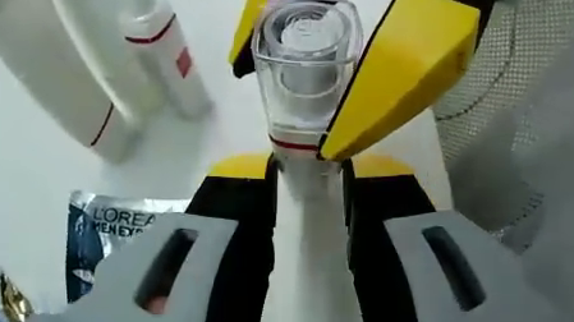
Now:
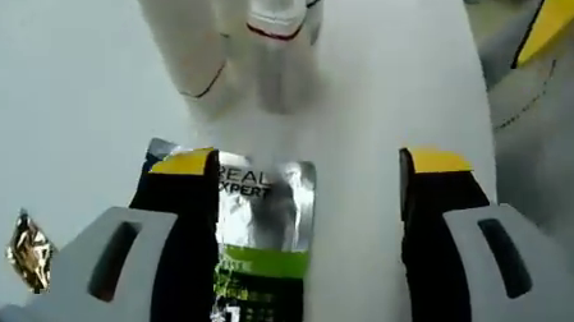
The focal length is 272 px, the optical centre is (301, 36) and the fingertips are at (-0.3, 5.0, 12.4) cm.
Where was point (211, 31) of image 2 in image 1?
[85, 77]
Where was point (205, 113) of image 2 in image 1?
[108, 157]
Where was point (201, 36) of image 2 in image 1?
[78, 84]
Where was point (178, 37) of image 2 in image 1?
[55, 91]
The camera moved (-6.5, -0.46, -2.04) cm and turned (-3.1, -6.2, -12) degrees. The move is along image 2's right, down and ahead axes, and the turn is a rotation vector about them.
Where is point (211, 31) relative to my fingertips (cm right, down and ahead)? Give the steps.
Same point in image 1: (85, 77)
Lens distortion: too large to triangulate
Depth ≈ 16.2 cm
Right of the camera ≈ -5.6 cm
Down from the camera ≈ -0.3 cm
Offset = (right, down, depth) − fingertips = (-5.6, -0.3, 16.2) − (-0.3, 5.0, 12.4) = (-5.3, -5.3, 3.8) cm
Between the fingers? no
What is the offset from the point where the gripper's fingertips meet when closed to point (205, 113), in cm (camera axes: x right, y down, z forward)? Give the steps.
Same point in image 1: (108, 157)
Lens distortion: too large to triangulate
Depth ≈ 18.6 cm
Right of the camera ≈ -7.1 cm
Down from the camera ≈ 5.6 cm
Offset = (right, down, depth) − fingertips = (-7.1, 5.6, 18.6) − (-0.3, 5.0, 12.4) = (-6.8, 0.6, 6.2) cm
Between the fingers? no
